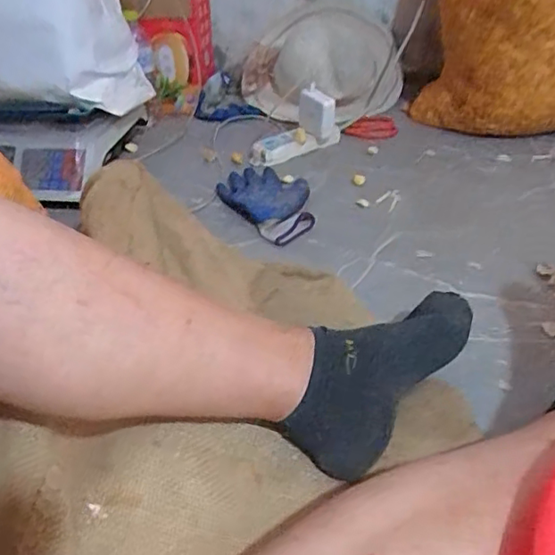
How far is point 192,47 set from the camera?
50.86 inches

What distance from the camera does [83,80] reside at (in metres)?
0.982

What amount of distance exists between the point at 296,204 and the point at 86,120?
1.300ft

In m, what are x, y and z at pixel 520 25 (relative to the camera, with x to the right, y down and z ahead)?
(0.410, -0.426, 1.010)

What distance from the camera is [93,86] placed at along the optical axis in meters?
0.986

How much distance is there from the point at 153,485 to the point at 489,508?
25.7 cm

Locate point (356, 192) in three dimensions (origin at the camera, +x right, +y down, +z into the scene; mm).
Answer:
(136, -148, 1024)

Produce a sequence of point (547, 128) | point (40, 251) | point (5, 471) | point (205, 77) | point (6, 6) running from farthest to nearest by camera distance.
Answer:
point (205, 77)
point (547, 128)
point (6, 6)
point (5, 471)
point (40, 251)

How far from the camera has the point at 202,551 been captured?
1.542 ft

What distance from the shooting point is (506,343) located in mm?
681

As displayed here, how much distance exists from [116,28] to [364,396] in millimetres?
819

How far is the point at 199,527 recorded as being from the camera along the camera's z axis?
47.8 centimetres

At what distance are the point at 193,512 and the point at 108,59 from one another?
2.615 ft

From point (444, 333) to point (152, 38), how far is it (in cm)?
101.3

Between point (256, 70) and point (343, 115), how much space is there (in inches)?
9.10

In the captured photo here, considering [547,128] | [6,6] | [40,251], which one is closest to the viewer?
[40,251]

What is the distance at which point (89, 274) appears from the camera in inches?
16.00

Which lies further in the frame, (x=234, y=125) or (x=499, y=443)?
(x=234, y=125)

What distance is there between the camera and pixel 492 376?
0.633m

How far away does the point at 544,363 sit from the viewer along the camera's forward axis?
640mm

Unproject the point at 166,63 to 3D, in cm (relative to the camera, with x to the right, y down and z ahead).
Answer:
(-25.1, -48.3, 131.7)

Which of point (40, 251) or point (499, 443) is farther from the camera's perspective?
point (499, 443)
